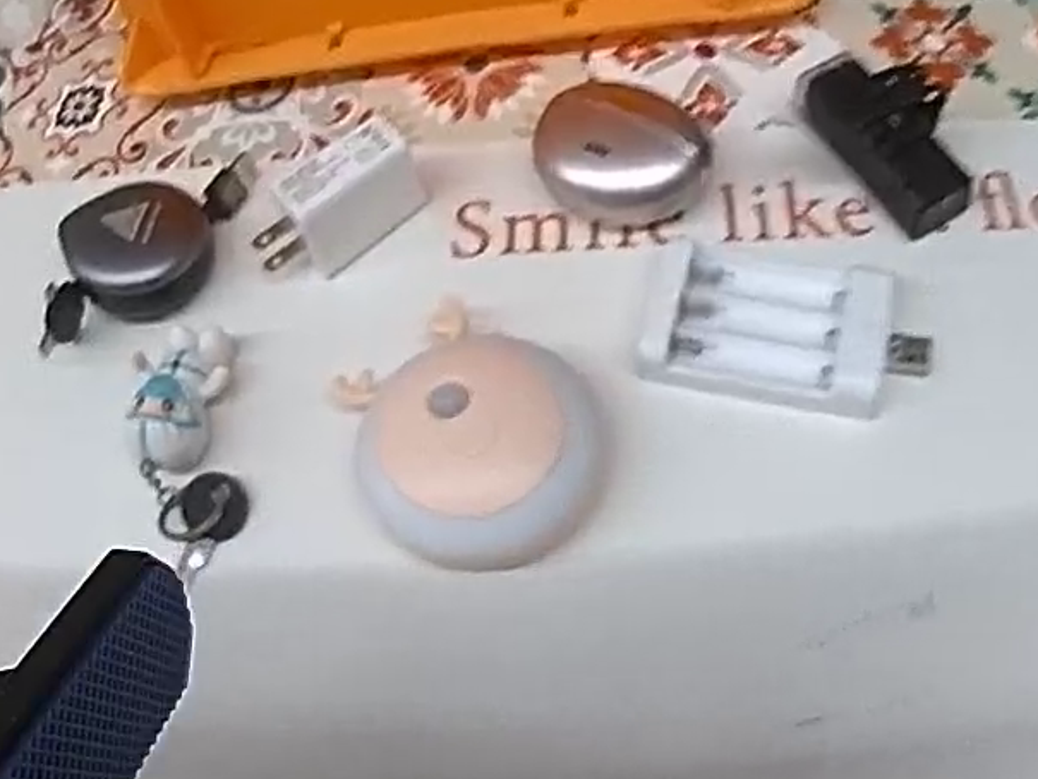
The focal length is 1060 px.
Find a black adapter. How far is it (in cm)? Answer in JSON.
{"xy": [884, 139], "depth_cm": 35.0}
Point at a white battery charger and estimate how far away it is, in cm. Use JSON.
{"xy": [772, 330], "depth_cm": 33.0}
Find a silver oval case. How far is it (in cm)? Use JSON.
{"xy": [621, 144], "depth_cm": 34.9}
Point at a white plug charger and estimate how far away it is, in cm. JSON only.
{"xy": [343, 208], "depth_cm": 34.5}
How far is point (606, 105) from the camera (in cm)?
35.8
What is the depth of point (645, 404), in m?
0.33
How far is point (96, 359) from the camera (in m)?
0.35
